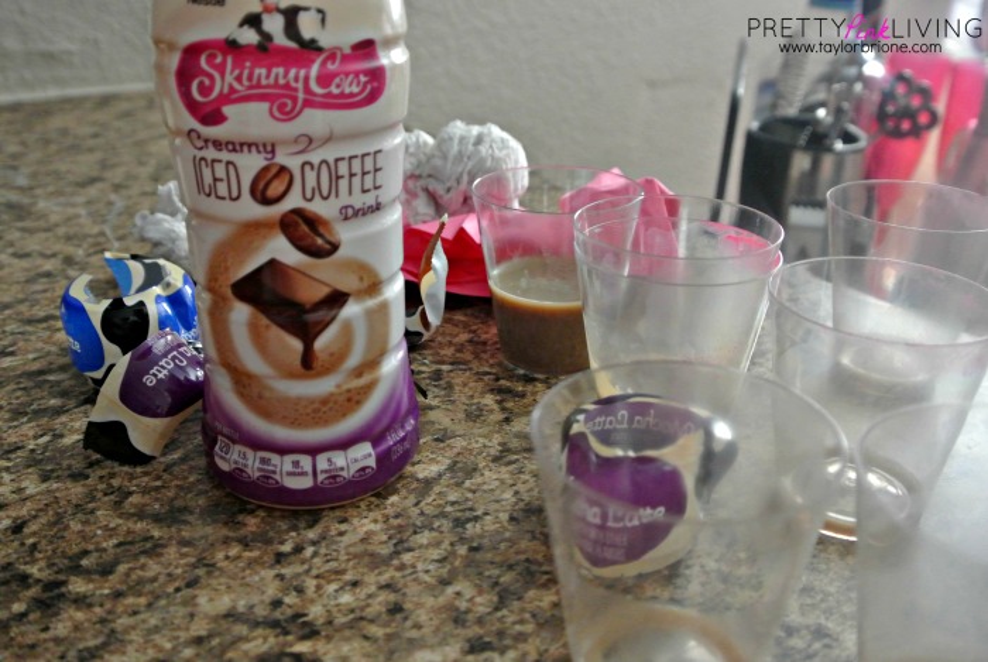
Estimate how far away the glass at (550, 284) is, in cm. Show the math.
Opposite edges: (556, 166), (556, 376)
True size ≈ 6.4 cm
Size in pixels = 376 - 166 = 210 px
Focal length ≈ 990 px
Depth = focal length × true size / size in pixels = 990 × 6.4 / 210 = 30.2 cm
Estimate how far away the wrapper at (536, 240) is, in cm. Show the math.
Opposite edges: (404, 278), (624, 176)
True size ≈ 9.2 cm
Size in pixels = √((624 - 404)² + (278 - 176)²) = 242 px
Depth = focal length × true size / size in pixels = 990 × 9.2 / 242 = 37.6 cm
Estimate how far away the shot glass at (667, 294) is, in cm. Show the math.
Opposite edges: (576, 264), (781, 264)
True size ≈ 5.3 cm
Size in pixels = 781 - 576 = 205 px
Depth = focal length × true size / size in pixels = 990 × 5.3 / 205 = 25.6 cm
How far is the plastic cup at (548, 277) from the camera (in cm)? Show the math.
Opposite edges: (556, 166), (556, 376)
True size ≈ 6.4 cm
Size in pixels = 376 - 166 = 210 px
Depth = focal length × true size / size in pixels = 990 × 6.4 / 210 = 30.2 cm
